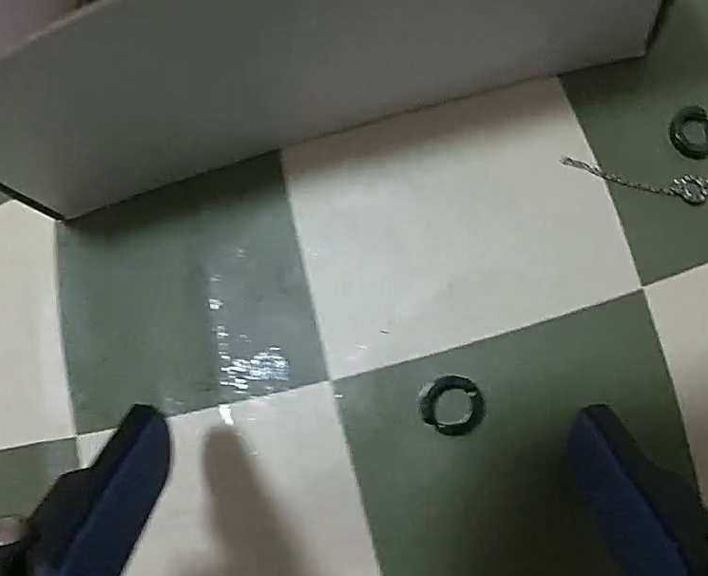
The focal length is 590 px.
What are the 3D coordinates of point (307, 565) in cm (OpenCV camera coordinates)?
(-1.1, 6.5, 12.6)

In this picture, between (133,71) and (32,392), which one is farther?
(32,392)

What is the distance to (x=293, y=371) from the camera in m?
0.14

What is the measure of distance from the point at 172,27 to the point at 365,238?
6.7cm

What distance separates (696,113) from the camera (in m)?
0.12

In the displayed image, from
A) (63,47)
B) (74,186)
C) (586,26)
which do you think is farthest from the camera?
(74,186)

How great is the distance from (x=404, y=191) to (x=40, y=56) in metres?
0.09

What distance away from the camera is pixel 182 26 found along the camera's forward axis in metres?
0.10

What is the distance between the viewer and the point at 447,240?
13.5cm

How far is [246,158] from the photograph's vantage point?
151mm

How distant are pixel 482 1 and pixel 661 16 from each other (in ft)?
0.17

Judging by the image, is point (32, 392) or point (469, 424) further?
point (32, 392)

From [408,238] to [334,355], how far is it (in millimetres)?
32

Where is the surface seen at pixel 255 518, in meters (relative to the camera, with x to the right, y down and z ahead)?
(-0.024, 0.055, 0.131)

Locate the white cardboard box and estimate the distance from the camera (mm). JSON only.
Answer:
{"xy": [306, 23], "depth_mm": 103}

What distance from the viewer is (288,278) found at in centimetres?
14.1

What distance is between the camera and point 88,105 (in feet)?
0.36

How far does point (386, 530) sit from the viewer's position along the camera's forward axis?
12.4 centimetres
